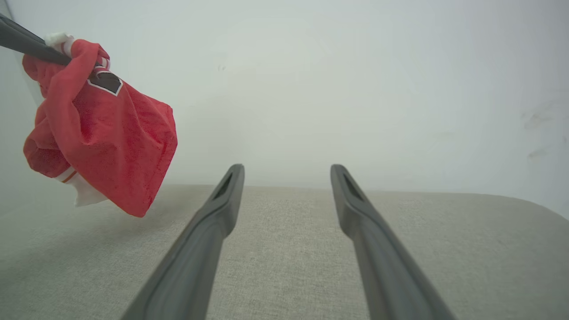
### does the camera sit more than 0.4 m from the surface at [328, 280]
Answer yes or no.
No.

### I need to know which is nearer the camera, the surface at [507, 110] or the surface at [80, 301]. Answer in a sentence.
From the camera's viewpoint, the closer of the surface at [507, 110] and the surface at [80, 301] is the surface at [80, 301].

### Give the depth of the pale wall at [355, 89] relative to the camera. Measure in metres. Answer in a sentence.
By my estimate, the pale wall at [355, 89] is 0.501 m from the camera.

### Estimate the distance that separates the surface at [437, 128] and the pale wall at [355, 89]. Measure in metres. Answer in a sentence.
The surface at [437, 128] and the pale wall at [355, 89] are 0.212 m apart.

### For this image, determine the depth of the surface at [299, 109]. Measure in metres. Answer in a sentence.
The distance from the camera to the surface at [299, 109] is 0.545 m.

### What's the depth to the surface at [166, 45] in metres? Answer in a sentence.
The range from the camera to the surface at [166, 45] is 0.553 m.

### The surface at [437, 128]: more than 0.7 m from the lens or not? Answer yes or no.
No.

